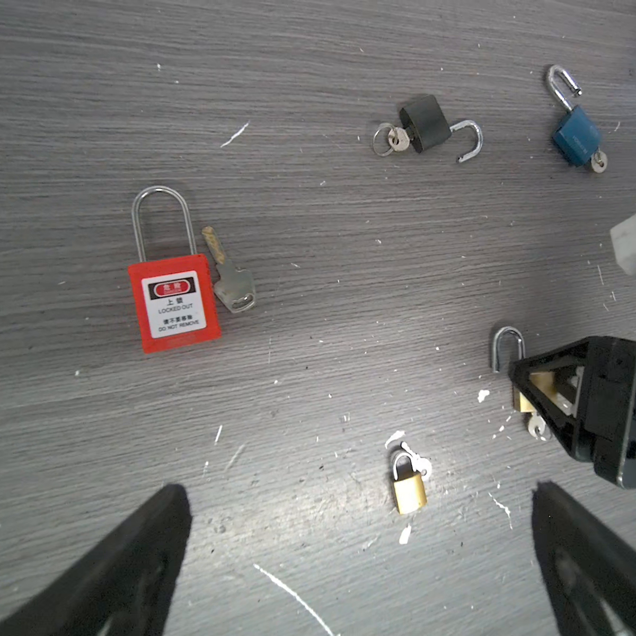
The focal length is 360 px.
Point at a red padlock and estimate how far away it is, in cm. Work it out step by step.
Location: (171, 283)
Opposite edges: (153, 186), (183, 345)
Span in the image = √((183 - 153)² + (345 - 186)²) = 162 px
Real span ≈ 9.4 cm
Depth = focal length × real span / span in the image = 360 × 9.4 / 162 = 20.9 cm
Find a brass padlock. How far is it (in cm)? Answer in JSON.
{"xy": [408, 488], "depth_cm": 23.4}
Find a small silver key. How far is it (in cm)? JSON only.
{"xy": [235, 285], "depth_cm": 21.9}
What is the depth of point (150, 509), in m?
0.082
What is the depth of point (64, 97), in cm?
20.3
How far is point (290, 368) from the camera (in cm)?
22.7
